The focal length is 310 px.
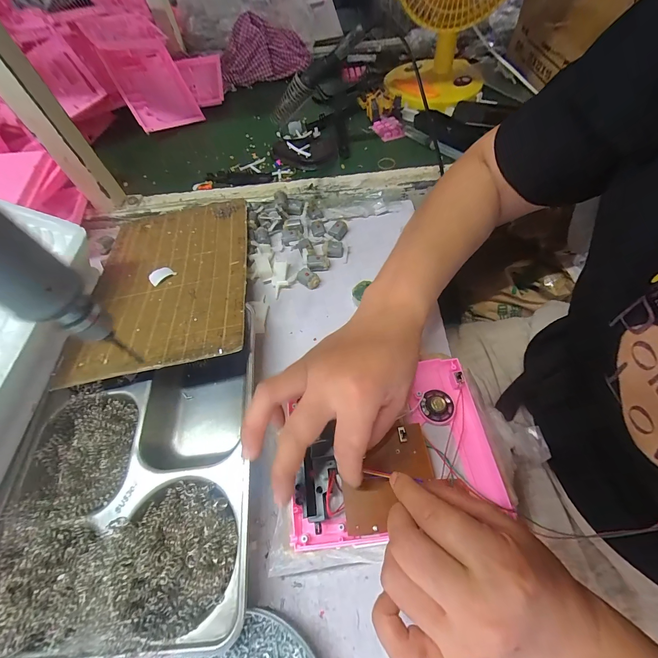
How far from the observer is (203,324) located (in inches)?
12.74

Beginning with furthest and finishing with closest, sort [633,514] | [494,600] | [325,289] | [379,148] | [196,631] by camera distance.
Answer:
[379,148], [325,289], [633,514], [196,631], [494,600]

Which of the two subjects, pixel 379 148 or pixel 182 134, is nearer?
pixel 379 148

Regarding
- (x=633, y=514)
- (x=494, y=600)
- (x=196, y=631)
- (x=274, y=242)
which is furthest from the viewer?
(x=274, y=242)

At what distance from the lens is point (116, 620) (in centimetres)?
20.9

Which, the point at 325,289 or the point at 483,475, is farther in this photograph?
the point at 325,289

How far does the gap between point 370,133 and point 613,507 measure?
631 mm

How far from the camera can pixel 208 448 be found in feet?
0.98

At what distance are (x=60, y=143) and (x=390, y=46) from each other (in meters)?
0.75

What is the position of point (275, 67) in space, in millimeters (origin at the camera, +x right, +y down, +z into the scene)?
(-126, -612, 718)

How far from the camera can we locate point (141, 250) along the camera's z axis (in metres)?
0.42

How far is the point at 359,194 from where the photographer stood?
47.9cm

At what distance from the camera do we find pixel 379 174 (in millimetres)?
484

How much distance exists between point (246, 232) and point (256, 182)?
0.14m

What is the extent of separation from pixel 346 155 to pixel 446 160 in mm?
168

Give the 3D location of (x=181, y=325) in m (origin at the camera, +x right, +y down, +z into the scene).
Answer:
(-0.158, -0.004, 0.328)

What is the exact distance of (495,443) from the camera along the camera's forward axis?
25.5 cm

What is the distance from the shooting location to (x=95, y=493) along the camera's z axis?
0.882 ft

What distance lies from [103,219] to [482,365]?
0.61m

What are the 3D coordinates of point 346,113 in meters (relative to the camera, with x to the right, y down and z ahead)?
(0.035, -0.436, 0.621)

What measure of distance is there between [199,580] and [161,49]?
872mm

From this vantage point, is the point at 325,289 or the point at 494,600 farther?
the point at 325,289

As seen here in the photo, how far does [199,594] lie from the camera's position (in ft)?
0.71
